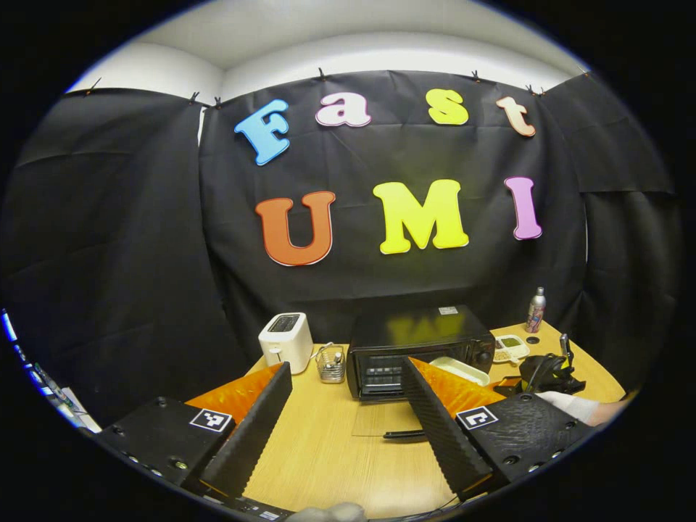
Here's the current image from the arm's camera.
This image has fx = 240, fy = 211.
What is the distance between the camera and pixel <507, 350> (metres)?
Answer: About 0.520 m
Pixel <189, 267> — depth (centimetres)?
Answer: About 67.6 cm
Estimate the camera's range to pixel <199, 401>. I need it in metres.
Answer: About 0.074 m
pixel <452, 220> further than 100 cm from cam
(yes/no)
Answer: No
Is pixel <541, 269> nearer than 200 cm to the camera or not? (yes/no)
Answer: Yes
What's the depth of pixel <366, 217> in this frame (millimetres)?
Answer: About 795 mm
